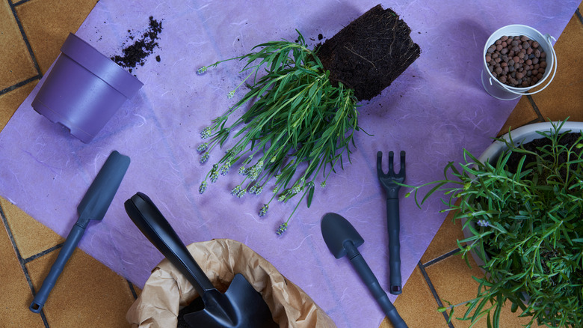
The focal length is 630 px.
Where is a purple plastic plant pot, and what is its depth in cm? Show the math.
Location: (84, 89)
Edge pixels: (51, 120), (113, 61)
Span in the image = √((113 - 51)² + (120 - 61)²) = 86 px
True span ≈ 10.8 cm
Depth = focal length × true span / span in the image = 630 × 10.8 / 86 = 79.1 cm
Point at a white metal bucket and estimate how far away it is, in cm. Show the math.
Location: (515, 91)
Edge pixels: (489, 94), (545, 34)
Span in the image = √((545 - 489)² + (94 - 34)²) = 82 px
True span ≈ 10.7 cm
Depth = focal length × true span / span in the image = 630 × 10.7 / 82 = 82.2 cm
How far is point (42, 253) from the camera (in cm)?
84.9
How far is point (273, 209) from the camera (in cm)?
85.5
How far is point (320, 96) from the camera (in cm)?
76.6
